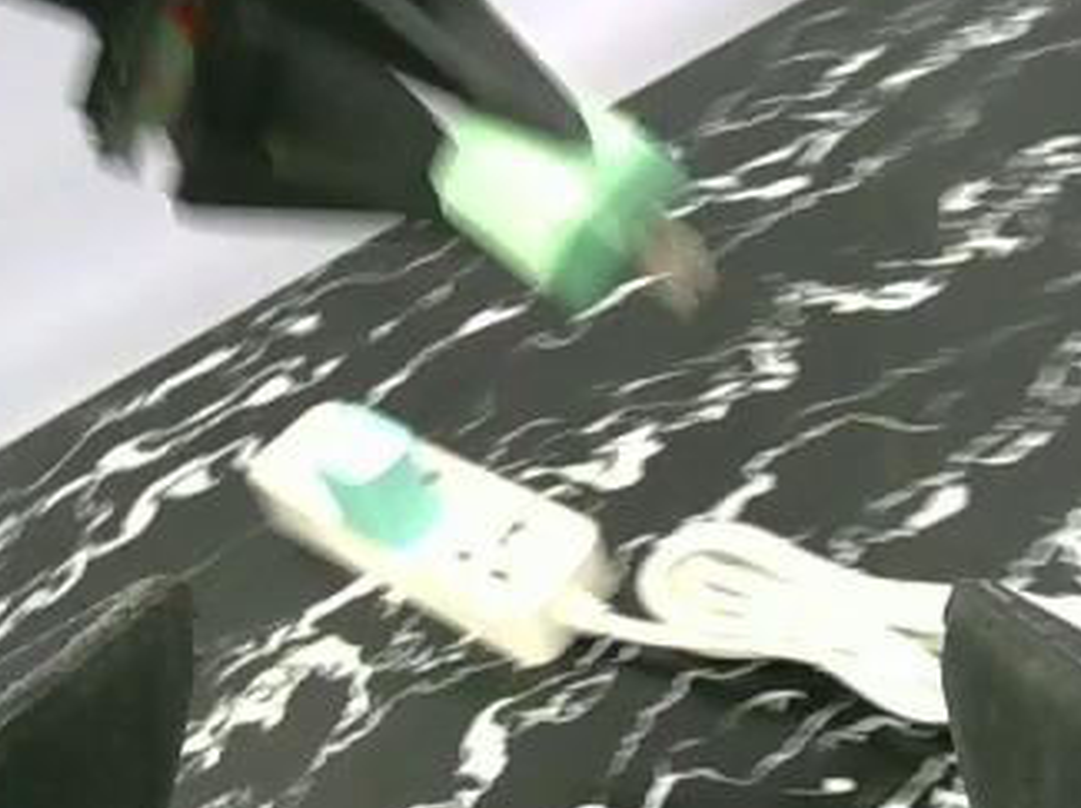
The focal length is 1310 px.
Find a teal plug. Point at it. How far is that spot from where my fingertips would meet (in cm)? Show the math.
Where the fingertips would meet: at (563, 616), depth ≈ 14.9 cm
Teal plug: at (577, 217), depth ≈ 27.9 cm
Ahead = object depth - fingertip depth = 27.9 - 14.9 = 13.0 cm
Right of the fingertips ≈ 0.1 cm
Down from the fingertips ≈ -6.8 cm
Straight-line distance = √(ahead² + right² + down²) = √(13.0² + 0.1² + (-6.8)²) = 14.7 cm
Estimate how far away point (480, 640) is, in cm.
49.0
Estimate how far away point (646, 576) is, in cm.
45.8
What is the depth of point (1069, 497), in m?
0.475
